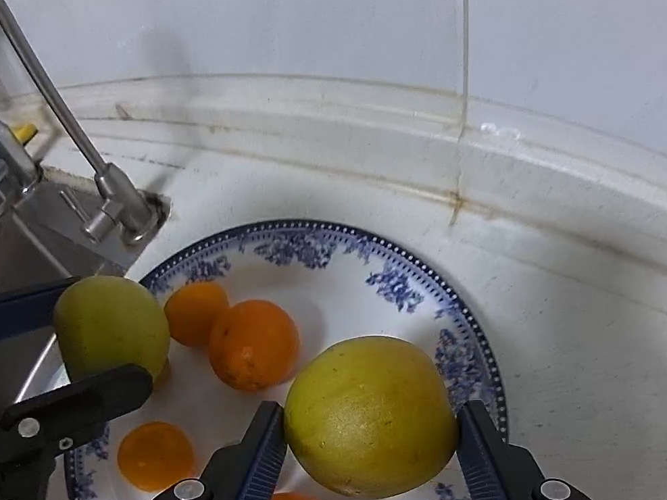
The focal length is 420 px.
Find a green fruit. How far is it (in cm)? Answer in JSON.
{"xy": [370, 423], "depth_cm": 10.2}
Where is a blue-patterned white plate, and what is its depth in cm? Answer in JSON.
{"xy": [344, 282], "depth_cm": 20.3}
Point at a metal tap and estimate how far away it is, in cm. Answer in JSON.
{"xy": [126, 206], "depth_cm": 25.5}
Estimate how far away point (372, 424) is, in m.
0.102
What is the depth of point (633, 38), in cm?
11.9
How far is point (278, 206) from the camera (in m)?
0.250
